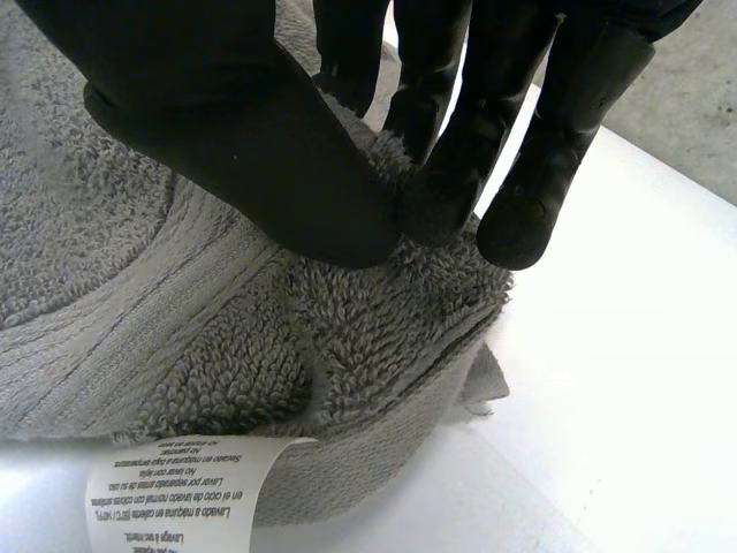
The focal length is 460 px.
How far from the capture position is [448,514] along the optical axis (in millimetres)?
270

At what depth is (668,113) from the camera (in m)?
0.531

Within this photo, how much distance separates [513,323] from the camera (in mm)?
359

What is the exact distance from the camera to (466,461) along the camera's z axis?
0.290 meters

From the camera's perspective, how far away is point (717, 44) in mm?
484

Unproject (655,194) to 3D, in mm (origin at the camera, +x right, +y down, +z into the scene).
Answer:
(325, -88, 502)

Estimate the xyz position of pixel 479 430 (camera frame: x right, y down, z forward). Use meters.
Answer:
(0.077, 0.106, 0.304)

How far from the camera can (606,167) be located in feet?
1.667

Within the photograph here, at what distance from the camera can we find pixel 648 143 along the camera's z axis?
55.3cm

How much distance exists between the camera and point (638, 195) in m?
0.491

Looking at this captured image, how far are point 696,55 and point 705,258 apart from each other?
0.761ft

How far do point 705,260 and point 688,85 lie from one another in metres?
0.212

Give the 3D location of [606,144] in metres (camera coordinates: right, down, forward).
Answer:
(0.291, -0.154, 0.541)

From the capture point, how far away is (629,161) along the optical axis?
1.734 feet
